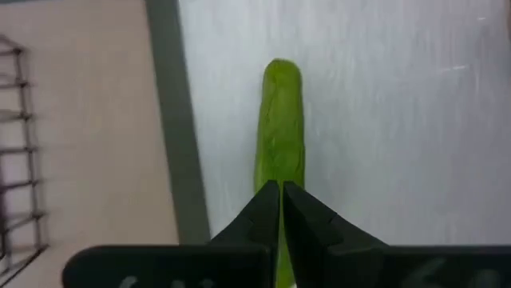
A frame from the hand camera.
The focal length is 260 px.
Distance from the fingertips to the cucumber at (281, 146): 6.3 centimetres.
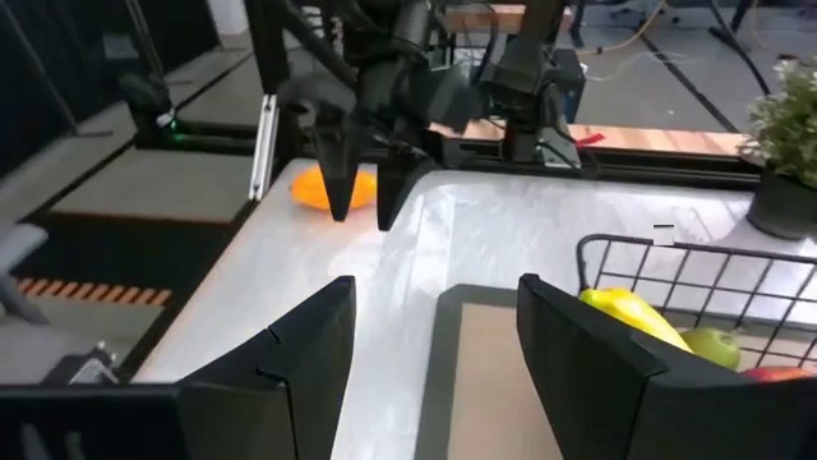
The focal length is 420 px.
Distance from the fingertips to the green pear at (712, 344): 26.9 centimetres.
